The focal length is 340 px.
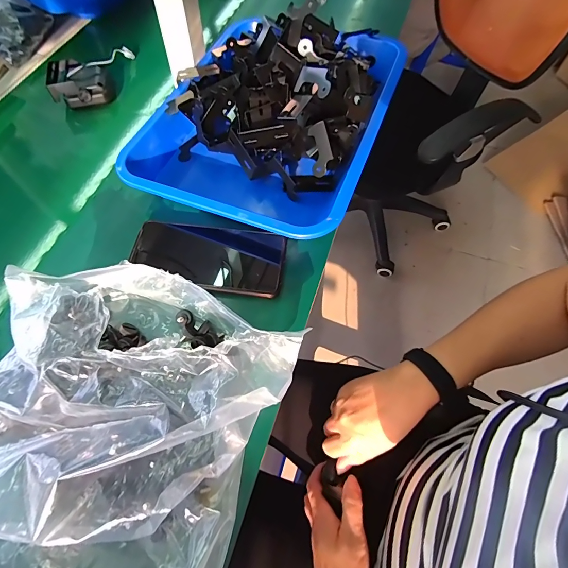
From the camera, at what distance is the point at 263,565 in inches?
16.44

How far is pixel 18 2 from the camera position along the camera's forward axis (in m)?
0.513

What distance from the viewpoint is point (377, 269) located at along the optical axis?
120.7 cm

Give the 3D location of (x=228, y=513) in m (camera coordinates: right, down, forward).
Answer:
(-0.042, 0.172, 0.253)

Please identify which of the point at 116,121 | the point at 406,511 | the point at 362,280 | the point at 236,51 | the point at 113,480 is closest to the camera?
the point at 113,480

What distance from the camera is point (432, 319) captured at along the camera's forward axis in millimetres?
1137

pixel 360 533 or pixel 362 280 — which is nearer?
pixel 360 533

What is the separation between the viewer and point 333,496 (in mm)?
389

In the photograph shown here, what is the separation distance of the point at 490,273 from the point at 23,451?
1388 millimetres

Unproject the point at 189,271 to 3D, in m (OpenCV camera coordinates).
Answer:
(-0.232, -0.032, 0.801)

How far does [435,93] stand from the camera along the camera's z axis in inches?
40.41

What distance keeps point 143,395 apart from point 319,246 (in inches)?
8.96

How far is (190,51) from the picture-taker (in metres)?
0.446

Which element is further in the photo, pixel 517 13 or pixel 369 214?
pixel 369 214

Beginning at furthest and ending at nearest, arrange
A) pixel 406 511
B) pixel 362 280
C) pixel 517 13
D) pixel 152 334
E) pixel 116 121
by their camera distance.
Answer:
pixel 362 280, pixel 517 13, pixel 116 121, pixel 406 511, pixel 152 334

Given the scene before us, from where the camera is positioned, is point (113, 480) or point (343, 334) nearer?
point (113, 480)

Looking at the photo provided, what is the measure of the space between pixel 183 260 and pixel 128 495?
622 mm

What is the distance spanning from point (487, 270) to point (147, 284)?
1271mm

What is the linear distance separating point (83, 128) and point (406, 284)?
3.421 feet

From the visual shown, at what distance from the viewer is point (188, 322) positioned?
323 mm

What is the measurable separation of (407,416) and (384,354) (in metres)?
0.744

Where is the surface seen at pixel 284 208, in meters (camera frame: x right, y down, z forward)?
(-0.002, -0.091, 0.403)

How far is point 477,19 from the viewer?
0.850m
